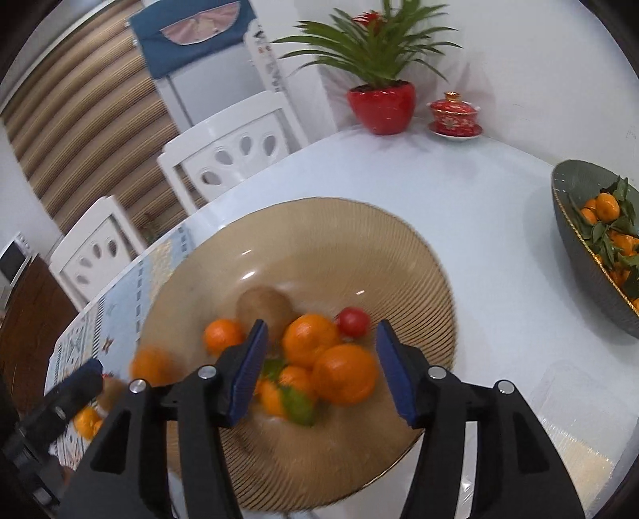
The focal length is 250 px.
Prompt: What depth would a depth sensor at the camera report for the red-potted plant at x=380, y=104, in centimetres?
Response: About 41.5 cm.

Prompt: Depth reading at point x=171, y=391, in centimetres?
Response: About 6.5 cm.

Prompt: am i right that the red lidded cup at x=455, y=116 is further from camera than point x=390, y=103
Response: No.

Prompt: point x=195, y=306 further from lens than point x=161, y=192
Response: No.

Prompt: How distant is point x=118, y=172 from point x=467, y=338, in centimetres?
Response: About 190.3 cm.

